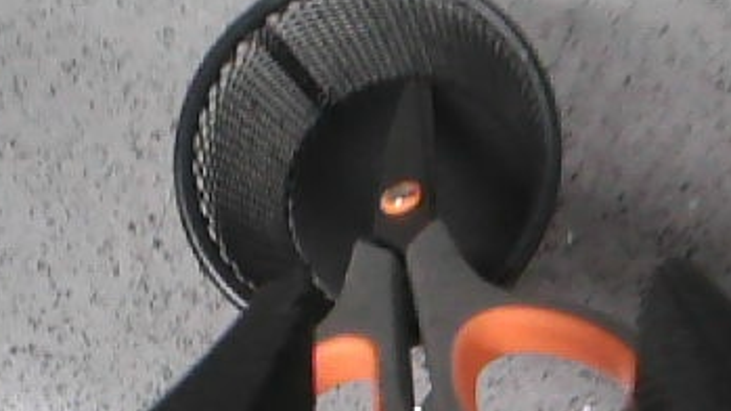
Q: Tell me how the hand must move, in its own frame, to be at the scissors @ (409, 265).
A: left by 1.3 cm, down by 2.9 cm and forward by 6.6 cm
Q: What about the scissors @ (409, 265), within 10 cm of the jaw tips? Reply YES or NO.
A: YES
